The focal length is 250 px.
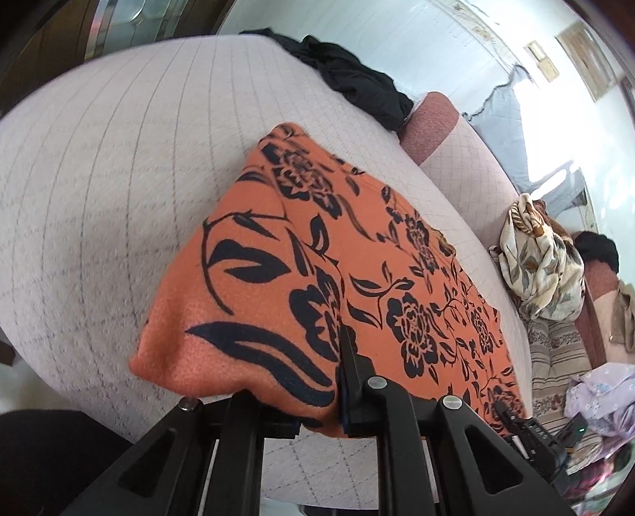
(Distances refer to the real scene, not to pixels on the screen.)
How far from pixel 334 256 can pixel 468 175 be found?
1.834 feet

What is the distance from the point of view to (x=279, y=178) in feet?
0.52

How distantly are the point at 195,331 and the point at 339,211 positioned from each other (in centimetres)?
14.9

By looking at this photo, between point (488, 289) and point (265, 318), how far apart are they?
1.812 ft

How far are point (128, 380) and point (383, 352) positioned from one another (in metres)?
0.15

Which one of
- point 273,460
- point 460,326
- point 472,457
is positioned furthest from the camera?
point 460,326

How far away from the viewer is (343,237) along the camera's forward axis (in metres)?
0.18

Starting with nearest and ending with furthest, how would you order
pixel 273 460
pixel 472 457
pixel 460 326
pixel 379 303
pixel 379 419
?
pixel 472 457 < pixel 379 419 < pixel 273 460 < pixel 379 303 < pixel 460 326

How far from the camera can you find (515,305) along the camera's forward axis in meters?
0.59

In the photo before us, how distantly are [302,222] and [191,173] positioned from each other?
0.319 feet

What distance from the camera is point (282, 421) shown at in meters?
0.06

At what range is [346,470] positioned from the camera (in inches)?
4.95

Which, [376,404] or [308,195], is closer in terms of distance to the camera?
[376,404]

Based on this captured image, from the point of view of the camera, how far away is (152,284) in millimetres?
118

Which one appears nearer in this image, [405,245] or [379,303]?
[379,303]

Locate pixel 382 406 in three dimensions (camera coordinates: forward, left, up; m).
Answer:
(0.064, -0.020, -0.045)

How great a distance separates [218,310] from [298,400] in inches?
1.41

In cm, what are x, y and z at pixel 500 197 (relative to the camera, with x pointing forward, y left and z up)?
(52.1, -49.4, 17.3)

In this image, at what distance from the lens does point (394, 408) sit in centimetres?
5.9

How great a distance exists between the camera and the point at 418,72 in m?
0.63

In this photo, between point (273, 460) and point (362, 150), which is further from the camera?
point (362, 150)

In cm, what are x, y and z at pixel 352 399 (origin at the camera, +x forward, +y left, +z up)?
(6.8, -1.1, -4.4)

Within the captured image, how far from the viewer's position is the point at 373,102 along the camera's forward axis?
18.04 inches
